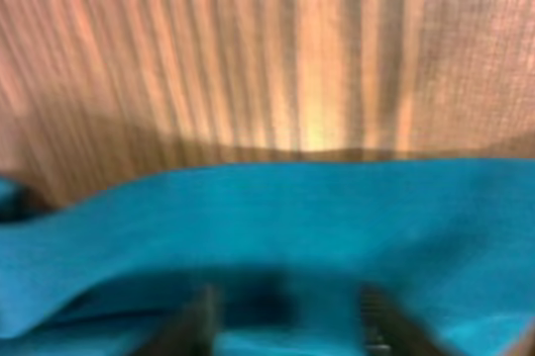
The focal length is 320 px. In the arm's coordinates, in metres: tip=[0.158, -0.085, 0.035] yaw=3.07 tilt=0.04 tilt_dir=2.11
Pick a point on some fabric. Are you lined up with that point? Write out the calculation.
Fabric: pixel (466, 232)
Going straight down, the gripper lands at: (292, 215)
Gap right in the picture ≈ 0.073 m
Gap up in the picture ≈ -0.006 m
Picture right, in the arm's axes = (cos(yaw), sin(yaw)) = (cos(3.07), sin(3.07)) = (-0.997, 0.072)
Picture up, in the arm's axes = (-sin(yaw), cos(yaw)) = (-0.072, -0.997)
Move = gap right × picture right + gap up × picture up = 0.073 × (-0.997, 0.072) + (-0.006) × (-0.072, -0.997) = (-0.072, 0.011) m
Goal = tip + move = (0.158, -0.085) + (-0.072, 0.011) = (0.086, -0.074) m
Length of the move = √((-0.072)² + 0.011²) = 0.073 m
Lined up (within 0.02 m)? 0.073 ≥ 0.02, so no
